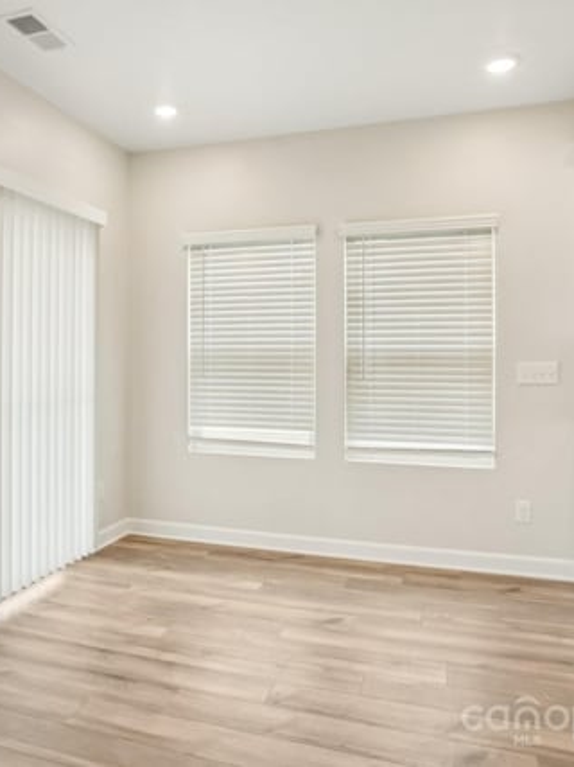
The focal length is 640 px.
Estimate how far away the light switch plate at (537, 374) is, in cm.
369.9
